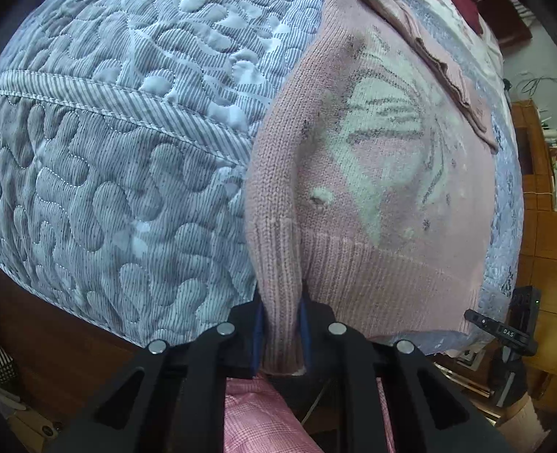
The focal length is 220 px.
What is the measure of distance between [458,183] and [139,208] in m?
0.318

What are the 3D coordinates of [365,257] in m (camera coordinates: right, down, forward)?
(0.056, 0.020, 0.136)

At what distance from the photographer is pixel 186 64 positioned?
8.9 cm

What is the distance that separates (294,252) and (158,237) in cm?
6.8

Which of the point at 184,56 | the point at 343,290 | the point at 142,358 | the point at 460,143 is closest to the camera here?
the point at 142,358

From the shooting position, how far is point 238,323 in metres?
0.081

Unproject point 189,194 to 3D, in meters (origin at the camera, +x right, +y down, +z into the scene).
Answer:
(-0.044, -0.016, 0.105)

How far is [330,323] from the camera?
0.265 feet

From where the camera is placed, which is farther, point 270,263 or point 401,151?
point 401,151

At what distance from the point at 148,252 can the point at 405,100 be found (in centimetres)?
21.7

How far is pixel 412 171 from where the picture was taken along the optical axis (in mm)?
152

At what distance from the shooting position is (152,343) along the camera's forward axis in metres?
0.064

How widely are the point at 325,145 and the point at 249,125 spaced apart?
4.5 cm

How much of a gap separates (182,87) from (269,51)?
0.211ft

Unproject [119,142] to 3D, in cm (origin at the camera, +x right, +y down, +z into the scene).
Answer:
(-7.9, -4.2, 8.5)

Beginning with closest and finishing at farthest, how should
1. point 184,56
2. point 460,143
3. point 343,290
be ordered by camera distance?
point 184,56, point 343,290, point 460,143

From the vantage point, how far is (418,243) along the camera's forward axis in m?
0.172

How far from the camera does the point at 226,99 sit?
10.4cm

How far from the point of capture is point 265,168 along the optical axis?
9.8 cm

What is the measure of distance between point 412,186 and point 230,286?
0.153 metres

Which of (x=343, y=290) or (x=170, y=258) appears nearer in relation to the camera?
(x=170, y=258)

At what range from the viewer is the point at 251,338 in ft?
0.243

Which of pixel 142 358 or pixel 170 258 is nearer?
pixel 142 358
